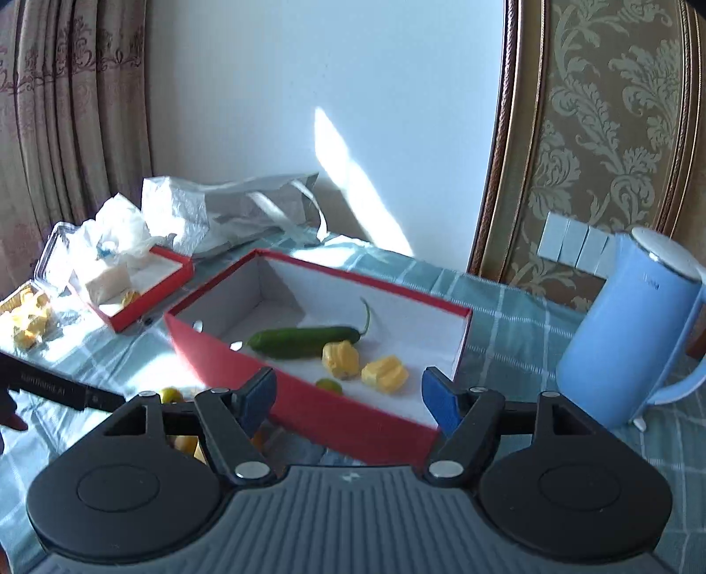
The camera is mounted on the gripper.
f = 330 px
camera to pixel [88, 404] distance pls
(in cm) 16.9 cm
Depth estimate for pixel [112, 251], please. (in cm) 47.9 cm
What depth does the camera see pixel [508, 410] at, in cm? 8.2 cm
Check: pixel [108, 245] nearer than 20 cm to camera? No
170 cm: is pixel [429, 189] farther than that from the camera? No
